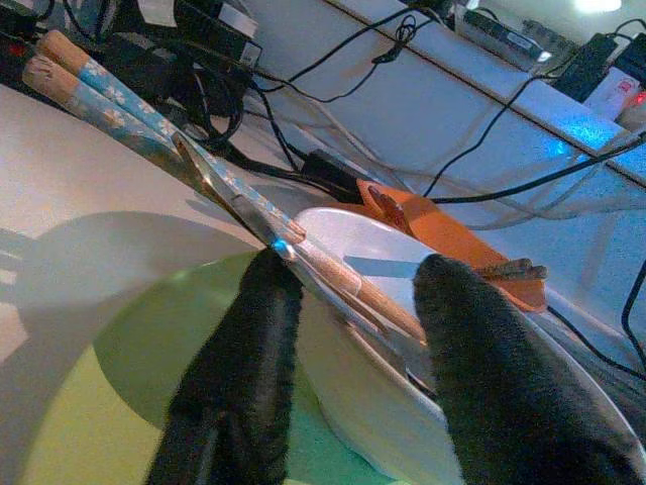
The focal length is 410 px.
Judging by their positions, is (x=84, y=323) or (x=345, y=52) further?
(x=345, y=52)

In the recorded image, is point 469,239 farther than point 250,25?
No

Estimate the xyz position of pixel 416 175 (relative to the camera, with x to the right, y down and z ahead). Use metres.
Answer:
(0.119, -0.088, 0.540)

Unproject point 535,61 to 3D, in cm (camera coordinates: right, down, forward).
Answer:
(22.8, -19.7, 44.3)

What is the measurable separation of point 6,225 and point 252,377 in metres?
0.191

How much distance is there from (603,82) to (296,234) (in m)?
0.556

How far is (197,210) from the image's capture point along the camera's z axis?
0.302 metres

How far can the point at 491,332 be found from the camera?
6.9 centimetres

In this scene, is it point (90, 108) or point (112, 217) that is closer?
point (90, 108)

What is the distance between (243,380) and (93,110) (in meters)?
0.073

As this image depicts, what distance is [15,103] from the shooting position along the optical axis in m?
0.300

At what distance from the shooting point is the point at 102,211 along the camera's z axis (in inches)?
9.39

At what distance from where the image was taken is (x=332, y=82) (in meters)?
0.554

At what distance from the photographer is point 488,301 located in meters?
0.076

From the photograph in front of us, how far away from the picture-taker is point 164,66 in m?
0.331

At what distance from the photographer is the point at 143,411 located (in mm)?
136

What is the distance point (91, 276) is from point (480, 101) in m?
0.468

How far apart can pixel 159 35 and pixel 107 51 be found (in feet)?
0.601

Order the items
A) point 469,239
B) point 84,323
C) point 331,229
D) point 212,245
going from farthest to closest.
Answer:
1. point 469,239
2. point 212,245
3. point 331,229
4. point 84,323

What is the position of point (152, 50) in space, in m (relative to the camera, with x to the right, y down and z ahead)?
(-0.140, -0.155, 0.328)

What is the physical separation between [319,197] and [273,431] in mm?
419

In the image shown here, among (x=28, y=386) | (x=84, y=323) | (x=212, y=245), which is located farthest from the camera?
(x=212, y=245)

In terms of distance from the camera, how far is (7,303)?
0.511 feet
